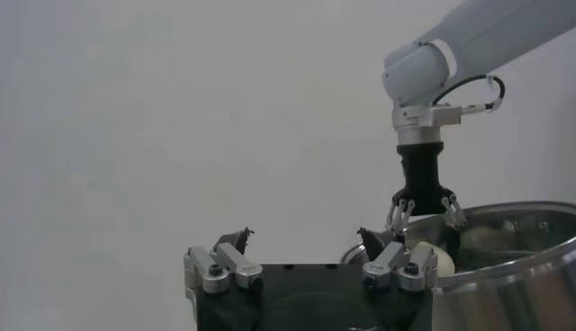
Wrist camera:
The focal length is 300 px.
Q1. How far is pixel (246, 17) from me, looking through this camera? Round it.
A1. 66 centimeters

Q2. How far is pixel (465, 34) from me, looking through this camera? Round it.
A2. 33 centimeters

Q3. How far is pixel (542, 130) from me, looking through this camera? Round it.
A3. 72 centimeters

